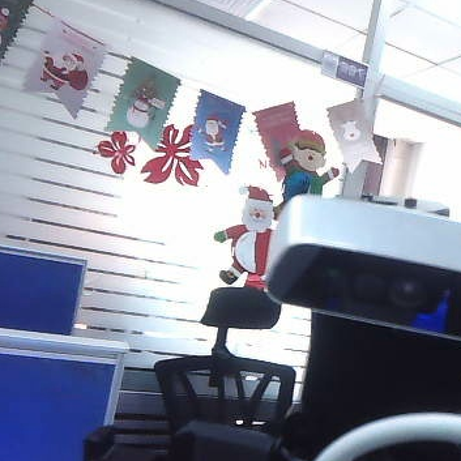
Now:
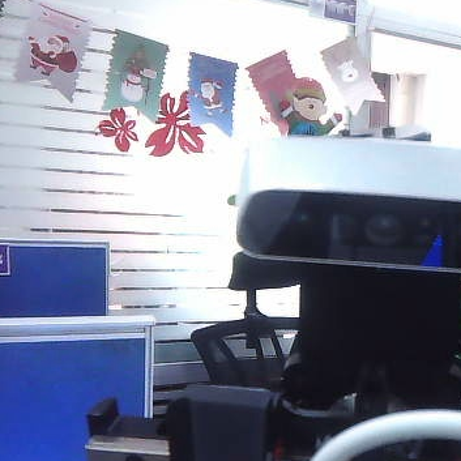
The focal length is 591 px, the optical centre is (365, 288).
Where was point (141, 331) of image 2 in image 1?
[113, 357]
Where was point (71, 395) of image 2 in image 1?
[24, 413]
